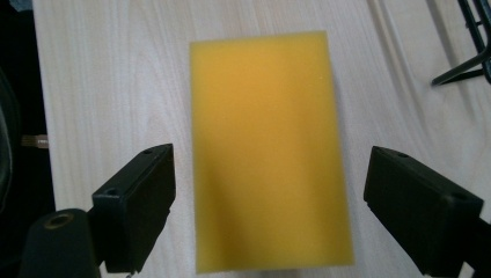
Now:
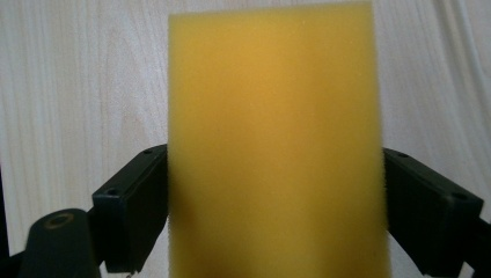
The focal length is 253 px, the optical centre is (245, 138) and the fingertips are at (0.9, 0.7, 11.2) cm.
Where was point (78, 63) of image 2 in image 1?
[112, 78]
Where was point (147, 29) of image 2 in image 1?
[166, 53]
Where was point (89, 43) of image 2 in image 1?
[121, 63]
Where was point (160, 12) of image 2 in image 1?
[176, 39]
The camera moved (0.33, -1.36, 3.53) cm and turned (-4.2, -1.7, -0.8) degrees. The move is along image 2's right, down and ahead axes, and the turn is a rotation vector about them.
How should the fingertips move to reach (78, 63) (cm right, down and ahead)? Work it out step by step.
In image 1: (112, 78)
Lens distortion: small
With the camera's turn undone = (112, 78) rotated by (4.2, 1.7, 0.8) degrees = (120, 57)
Disparity in x = 120 - 78 = 42 px
Pixels from centre = 120 - 245 = -125 px
Depth = (focal length * move right - pixels from centre * move ahead) / disparity = (253 * 0.33 - (-125) * 3.53) / 42 = (83.49 - (-441.25)) / 42 = 524.74 / 42 = 12.5 cm
Right of the camera ~ -8.4 cm
Down from the camera ~ -3.8 cm
From the fingertips = (right, down, depth) - fingertips = (-8.4, -3.8, 12.5) - (0.9, 0.7, 11.2) = (-9.3, -4.5, 1.3) cm
Would closing now pinch that exact spot? no
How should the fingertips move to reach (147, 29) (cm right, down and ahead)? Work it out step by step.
In image 1: (166, 53)
Lens distortion: small
With the camera's turn undone = (166, 53) rotated by (4.2, 1.7, 0.8) degrees = (173, 32)
Disparity in x = 173 - 147 = 26 px
Pixels from centre = 173 - 245 = -72 px
Depth = (focal length * move right - pixels from centre * move ahead) / disparity = (253 * 0.33 - (-72) * 3.53) / 26 = (83.49 - (-254.16)) / 26 = 337.65 / 26 = 13.0 cm
Right of the camera = (x - centre x) * depth / focal length = (147 - 245) * 13.0 / 253 = -5.0 cm
Down from the camera = (y - centre y) * depth / focal length = (29 - 138) * 13.0 / 253 = -5.6 cm
From the fingertips = (right, down, depth) - fingertips = (-5.0, -5.6, 13.0) - (0.9, 0.7, 11.2) = (-5.9, -6.3, 1.8) cm
Would closing now pinch that exact spot? no
